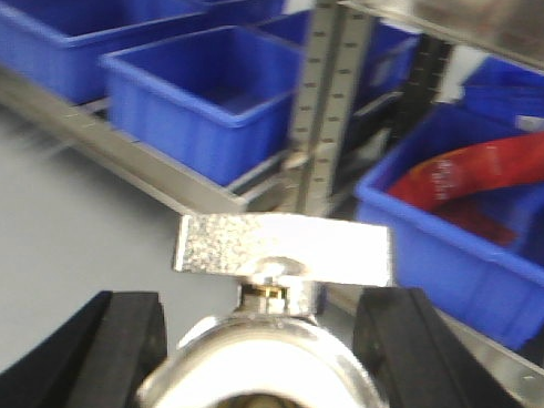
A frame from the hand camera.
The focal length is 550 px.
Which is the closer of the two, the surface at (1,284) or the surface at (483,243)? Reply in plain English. In the depth comparison of the surface at (1,284) and the surface at (483,243), the closer one is the surface at (483,243).
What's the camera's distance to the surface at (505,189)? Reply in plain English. The distance between the lens and the surface at (505,189) is 123.4cm.
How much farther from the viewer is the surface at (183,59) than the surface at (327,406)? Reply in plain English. Compared with the surface at (327,406), the surface at (183,59) is farther from the lens by 132.7cm.
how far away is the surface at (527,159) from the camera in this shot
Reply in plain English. From the lens, the surface at (527,159) is about 113.1cm away.
